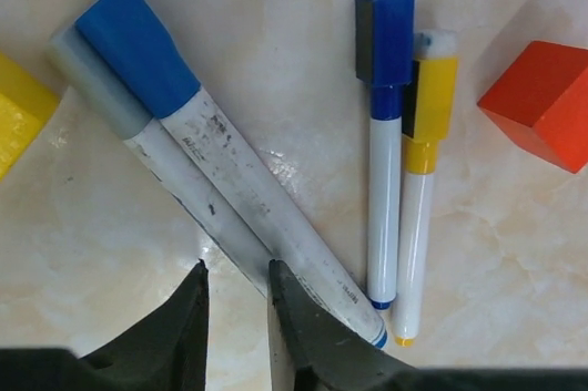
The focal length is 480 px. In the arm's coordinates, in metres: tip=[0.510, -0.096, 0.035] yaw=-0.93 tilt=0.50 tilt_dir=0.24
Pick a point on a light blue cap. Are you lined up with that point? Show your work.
Light blue cap: at (120, 27)
Where the gripper would land: (239, 269)
Offset right in the picture ≈ -0.030 m
Offset up in the picture ≈ 0.071 m
Picture right, in the arm's axes = (cos(yaw), sin(yaw)) = (cos(-0.93), sin(-0.93)) = (0.598, -0.802)
Picture up, in the arm's axes = (-sin(yaw), cos(yaw)) = (0.802, 0.598)
Move = offset right * picture right + offset up * picture up = -0.030 * (0.598, -0.802) + 0.071 * (0.802, 0.598) = (0.039, 0.067) m
Target = tip + move = (0.510, -0.096) + (0.039, 0.067) = (0.549, -0.029) m
Distance to move = sqrt(0.039^2 + 0.067^2) = 0.078 m
Lined up (within 0.02 m)? 0.078 >= 0.02, so no
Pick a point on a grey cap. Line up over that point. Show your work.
Grey cap: at (78, 61)
Where the gripper would land: (239, 269)
Offset right in the picture ≈ -0.041 m
Offset up in the picture ≈ 0.064 m
Picture right, in the arm's axes = (cos(yaw), sin(yaw)) = (cos(-0.93), sin(-0.93)) = (0.598, -0.802)
Picture up, in the arm's axes = (-sin(yaw), cos(yaw)) = (0.802, 0.598)
Move = offset right * picture right + offset up * picture up = -0.041 * (0.598, -0.802) + 0.064 * (0.802, 0.598) = (0.027, 0.071) m
Target = tip + move = (0.510, -0.096) + (0.027, 0.071) = (0.537, -0.025) m
Distance to move = sqrt(0.027^2 + 0.071^2) = 0.076 m
Lined up already (within 0.02 m)? 0.076 >= 0.02, so no
